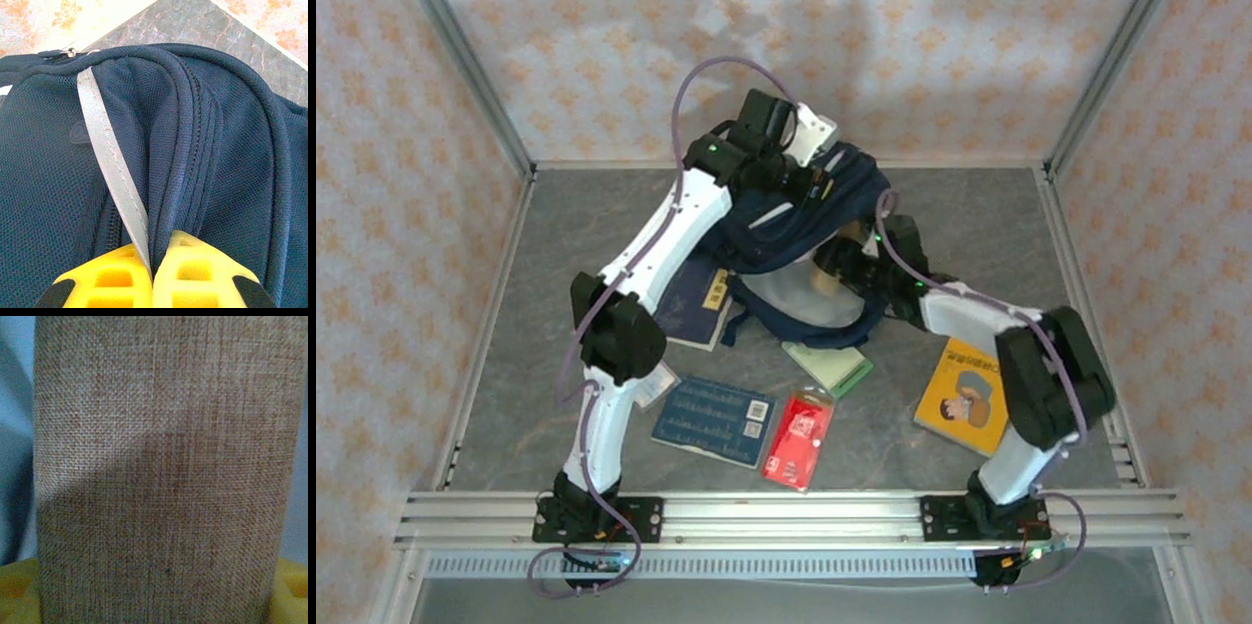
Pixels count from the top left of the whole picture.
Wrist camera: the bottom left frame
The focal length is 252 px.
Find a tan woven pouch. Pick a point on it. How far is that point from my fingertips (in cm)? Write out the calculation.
Where the fingertips would meet: pixel (156, 562), depth ≈ 9.3 cm
Tan woven pouch: pixel (165, 457), depth ≈ 5.5 cm
Forward = object depth - fingertip depth = 5.5 - 9.3 = -3.8 cm
Right of the fingertips ≈ 0.2 cm
Down from the fingertips ≈ -3.7 cm
Distance = √(forward² + right² + down²) = √((-3.8)² + 0.2² + (-3.7)²) = 5.3 cm
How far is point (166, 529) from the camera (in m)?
0.057
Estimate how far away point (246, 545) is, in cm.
6.0
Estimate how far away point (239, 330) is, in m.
0.054
